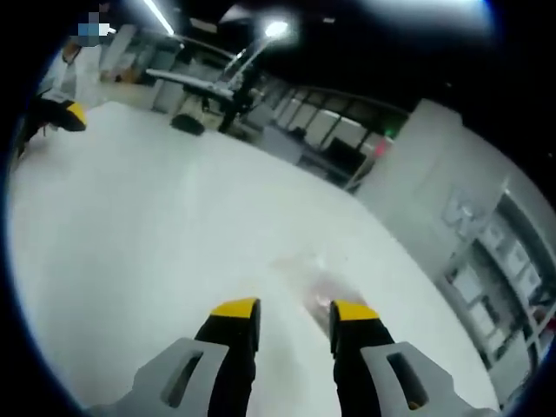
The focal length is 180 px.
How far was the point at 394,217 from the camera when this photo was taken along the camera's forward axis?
234.8 centimetres

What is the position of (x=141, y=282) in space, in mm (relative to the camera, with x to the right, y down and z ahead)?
(-108, 48, 94)

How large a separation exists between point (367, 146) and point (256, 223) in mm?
3699

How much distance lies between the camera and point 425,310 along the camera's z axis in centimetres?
33.1

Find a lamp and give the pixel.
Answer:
[276,29]

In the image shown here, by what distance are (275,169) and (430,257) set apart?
8.280ft

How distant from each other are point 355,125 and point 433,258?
9.877 feet

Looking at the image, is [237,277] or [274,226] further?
[274,226]

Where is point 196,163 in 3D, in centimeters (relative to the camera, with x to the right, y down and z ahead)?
(-15.9, -9.1, 27.6)

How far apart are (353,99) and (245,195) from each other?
14.471ft

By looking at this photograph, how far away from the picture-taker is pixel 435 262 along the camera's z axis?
1871mm

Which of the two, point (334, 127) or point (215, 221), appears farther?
point (334, 127)

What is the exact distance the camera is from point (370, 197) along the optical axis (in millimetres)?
2607

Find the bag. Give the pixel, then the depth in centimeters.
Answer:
(315,285), 20.9 centimeters

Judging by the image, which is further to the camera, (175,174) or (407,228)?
(407,228)

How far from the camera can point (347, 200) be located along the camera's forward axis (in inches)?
30.46

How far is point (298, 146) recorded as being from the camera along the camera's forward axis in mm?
2060

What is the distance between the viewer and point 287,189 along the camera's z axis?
425mm

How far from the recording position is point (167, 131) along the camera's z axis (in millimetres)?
308
